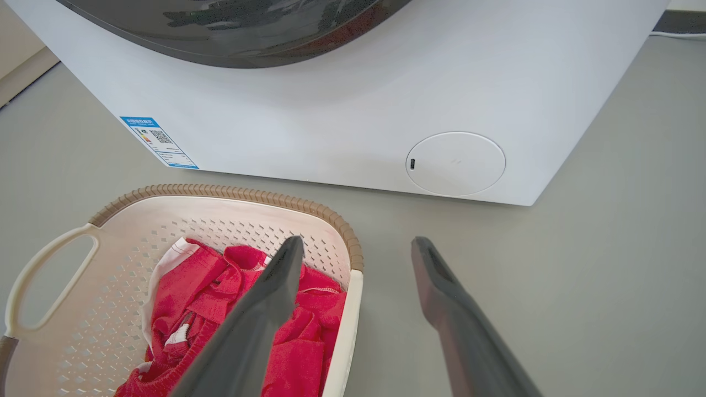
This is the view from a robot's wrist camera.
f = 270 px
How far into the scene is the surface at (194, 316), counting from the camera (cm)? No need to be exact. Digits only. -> 31
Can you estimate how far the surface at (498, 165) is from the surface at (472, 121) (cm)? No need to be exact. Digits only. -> 7
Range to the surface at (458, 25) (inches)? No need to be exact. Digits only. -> 9
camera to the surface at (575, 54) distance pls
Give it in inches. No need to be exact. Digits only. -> 8
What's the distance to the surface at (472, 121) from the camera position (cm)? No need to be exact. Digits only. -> 29
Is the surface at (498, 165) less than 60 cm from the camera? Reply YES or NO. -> YES
